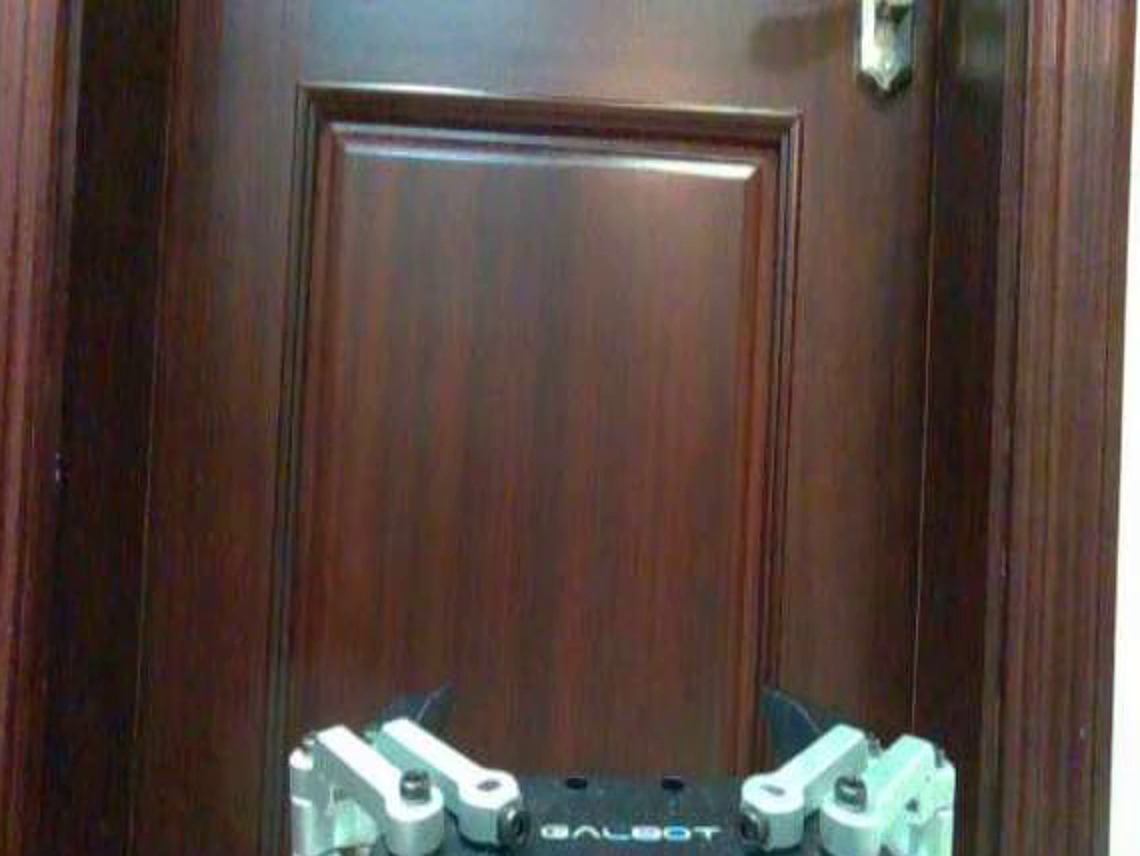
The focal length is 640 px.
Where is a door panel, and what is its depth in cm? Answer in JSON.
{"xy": [527, 421], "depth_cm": 55.7}
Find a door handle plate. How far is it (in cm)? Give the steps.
Location: (885, 47)
Opposite edges: (857, 48), (913, 48)
Apparent size = 913 − 857 = 56 px
Physical size ≈ 4.7 cm
Distance = focal length × physical size / apparent size = 640 × 4.7 / 56 = 53.7 cm
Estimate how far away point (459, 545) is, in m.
0.56
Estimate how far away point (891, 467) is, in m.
0.55
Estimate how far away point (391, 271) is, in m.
0.56
